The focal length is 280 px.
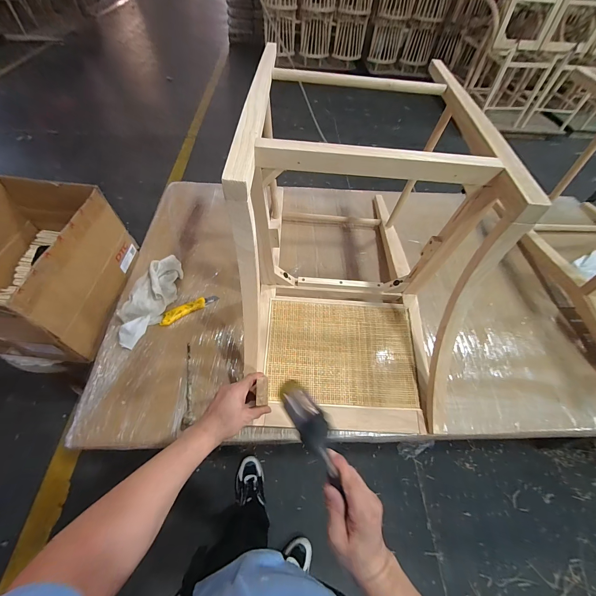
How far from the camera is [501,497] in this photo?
1.225 metres

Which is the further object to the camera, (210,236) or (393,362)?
(210,236)

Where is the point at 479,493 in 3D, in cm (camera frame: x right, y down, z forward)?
(79.3, 85.2, 123.6)

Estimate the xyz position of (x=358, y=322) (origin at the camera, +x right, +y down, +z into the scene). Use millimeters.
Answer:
(167, 68, 781)

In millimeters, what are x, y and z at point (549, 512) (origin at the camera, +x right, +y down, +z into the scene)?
(1079, 922, 1215)

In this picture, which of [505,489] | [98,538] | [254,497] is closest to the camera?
[98,538]

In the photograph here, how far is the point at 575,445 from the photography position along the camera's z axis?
133.8 cm

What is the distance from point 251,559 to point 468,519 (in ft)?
3.734

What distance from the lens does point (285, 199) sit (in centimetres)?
117.3

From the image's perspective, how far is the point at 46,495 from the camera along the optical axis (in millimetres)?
1161

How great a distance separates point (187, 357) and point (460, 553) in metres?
1.308

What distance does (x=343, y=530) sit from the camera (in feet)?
1.205

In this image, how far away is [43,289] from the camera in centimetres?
62.1

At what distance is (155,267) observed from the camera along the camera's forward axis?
0.854 m

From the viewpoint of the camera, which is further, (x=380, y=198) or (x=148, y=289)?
(x=380, y=198)

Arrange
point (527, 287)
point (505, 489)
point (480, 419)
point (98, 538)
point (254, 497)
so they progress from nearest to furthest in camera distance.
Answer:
point (98, 538) → point (480, 419) → point (527, 287) → point (254, 497) → point (505, 489)

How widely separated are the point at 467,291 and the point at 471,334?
32.0cm

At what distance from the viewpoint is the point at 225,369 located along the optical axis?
29.48 inches

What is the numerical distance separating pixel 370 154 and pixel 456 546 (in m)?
1.478

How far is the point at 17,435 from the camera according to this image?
4.331ft

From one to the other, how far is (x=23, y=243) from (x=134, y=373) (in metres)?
0.570

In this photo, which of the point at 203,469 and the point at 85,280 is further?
the point at 203,469

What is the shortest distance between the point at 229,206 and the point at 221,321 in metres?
0.432
